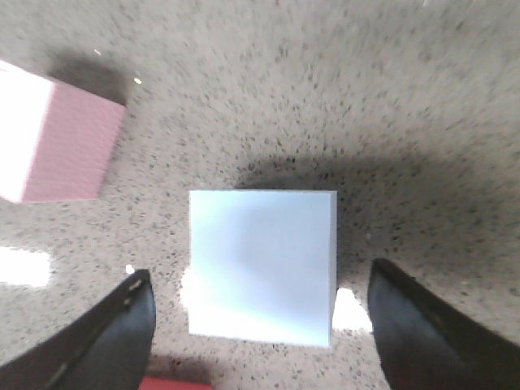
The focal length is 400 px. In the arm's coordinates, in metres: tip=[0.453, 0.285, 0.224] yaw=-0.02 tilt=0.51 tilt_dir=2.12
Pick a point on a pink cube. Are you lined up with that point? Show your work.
Pink cube: pixel (58, 129)
Spot straight below the gripper: (296, 273)
Gap right in the image ~ -0.115 m
Gap up in the image ~ 0.066 m
Image right, in the arm's axes = (cos(yaw), sin(yaw)) = (cos(-0.02), sin(-0.02)) = (1.000, -0.020)
Image up, in the arm's axes = (-sin(yaw), cos(yaw)) = (0.020, 1.000)
Move = gap right * image right + gap up * image up = -0.115 * (1.000, -0.020) + 0.066 * (0.020, 1.000) = (-0.114, 0.068) m
Goal = tip + move = (0.453, 0.285) + (-0.114, 0.068) = (0.339, 0.353) m
Length of the move = sqrt((-0.114)**2 + 0.068**2) = 0.133 m
Lined up (within 0.02 m)? 0.133 >= 0.02, so no
